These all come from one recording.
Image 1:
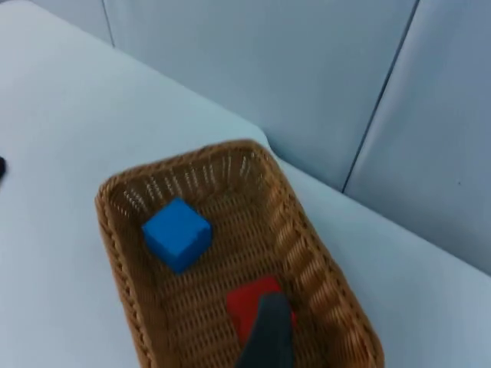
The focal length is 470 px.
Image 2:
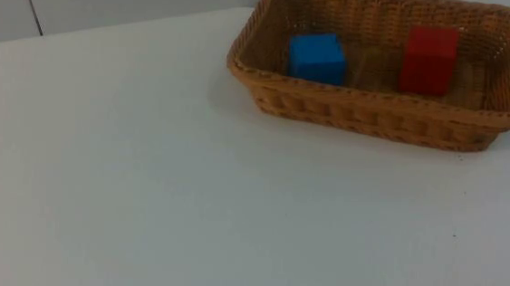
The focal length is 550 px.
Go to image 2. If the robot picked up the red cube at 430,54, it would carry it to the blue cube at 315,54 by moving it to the left in the frame.
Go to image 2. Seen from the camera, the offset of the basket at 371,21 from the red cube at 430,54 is 4 centimeters left, 6 centimeters up and 9 centimeters forward.
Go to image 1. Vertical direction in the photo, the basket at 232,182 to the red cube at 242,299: down.
